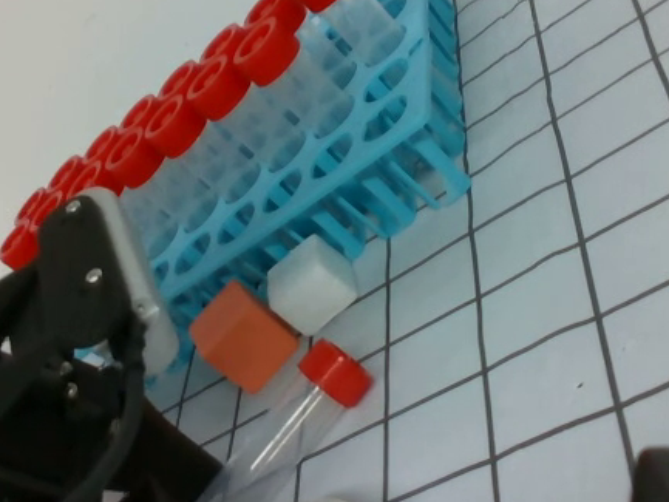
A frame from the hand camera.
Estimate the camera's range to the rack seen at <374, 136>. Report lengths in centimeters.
roughly 43.9 cm
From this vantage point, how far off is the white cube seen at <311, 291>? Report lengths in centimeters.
roughly 44.0 cm
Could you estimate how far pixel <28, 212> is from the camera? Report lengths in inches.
roughly 21.5 in
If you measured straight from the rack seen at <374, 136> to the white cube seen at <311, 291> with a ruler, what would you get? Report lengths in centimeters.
roughly 7.9 cm
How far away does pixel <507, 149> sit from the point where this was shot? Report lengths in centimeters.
roughly 43.4 cm
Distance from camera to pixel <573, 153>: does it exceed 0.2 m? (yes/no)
yes
